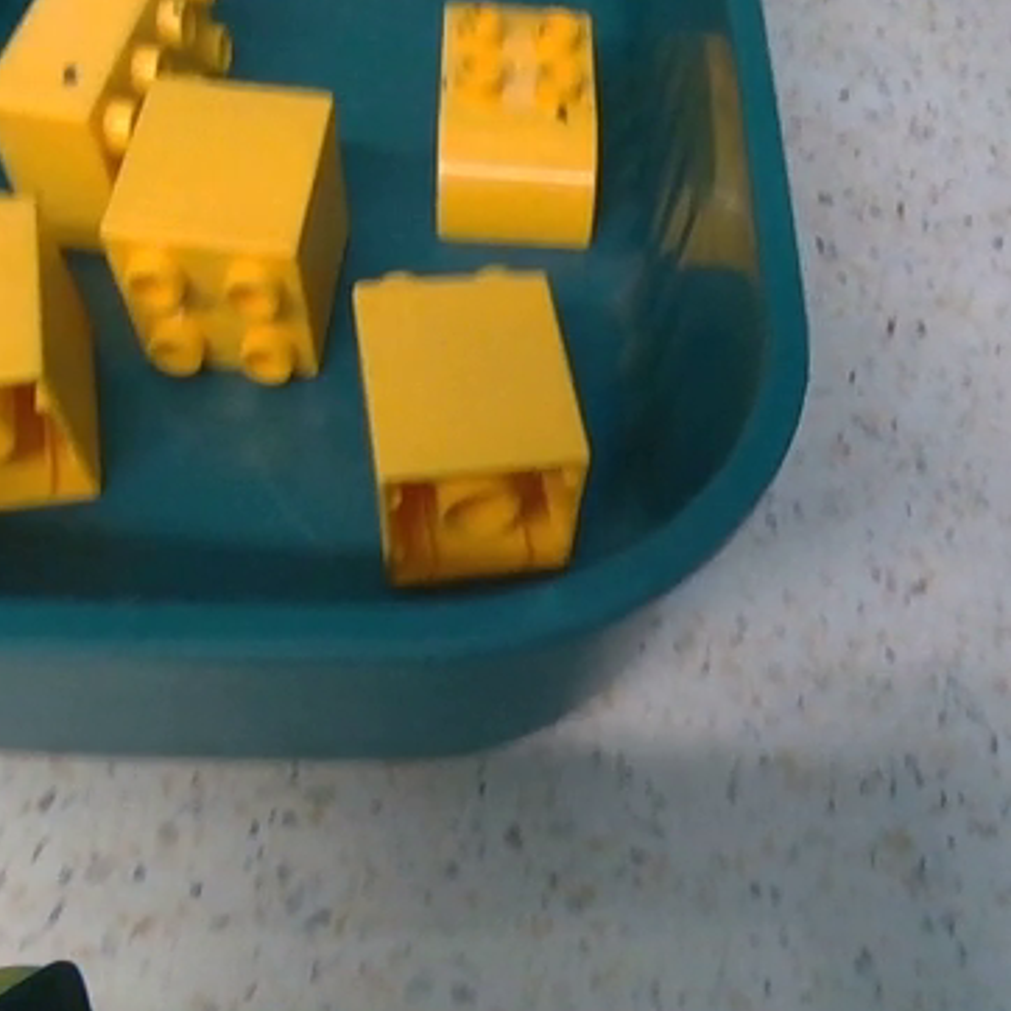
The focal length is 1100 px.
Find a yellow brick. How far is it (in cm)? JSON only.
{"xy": [227, 213], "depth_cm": 17.9}
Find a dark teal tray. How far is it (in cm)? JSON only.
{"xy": [202, 613], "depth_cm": 10.9}
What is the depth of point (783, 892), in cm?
17.1
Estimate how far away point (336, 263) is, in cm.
21.3
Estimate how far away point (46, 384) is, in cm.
16.5
